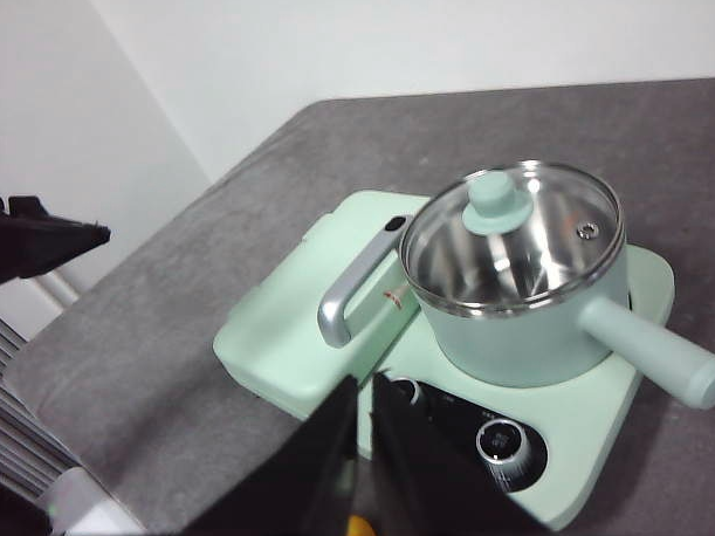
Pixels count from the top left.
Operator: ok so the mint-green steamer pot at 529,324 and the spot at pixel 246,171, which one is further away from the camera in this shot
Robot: The spot at pixel 246,171.
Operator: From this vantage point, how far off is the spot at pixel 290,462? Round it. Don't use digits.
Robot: Eight centimetres.
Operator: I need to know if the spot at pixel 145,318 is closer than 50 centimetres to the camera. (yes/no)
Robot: No.
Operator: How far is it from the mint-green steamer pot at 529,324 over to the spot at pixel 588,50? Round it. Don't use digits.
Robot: Fifty-six centimetres.
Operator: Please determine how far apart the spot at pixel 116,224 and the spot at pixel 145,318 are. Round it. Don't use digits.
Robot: Eighty-six centimetres.
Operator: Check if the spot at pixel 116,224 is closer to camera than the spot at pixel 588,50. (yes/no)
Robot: No.
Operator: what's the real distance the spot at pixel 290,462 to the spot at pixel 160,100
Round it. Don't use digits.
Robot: One hundred sixty-three centimetres.
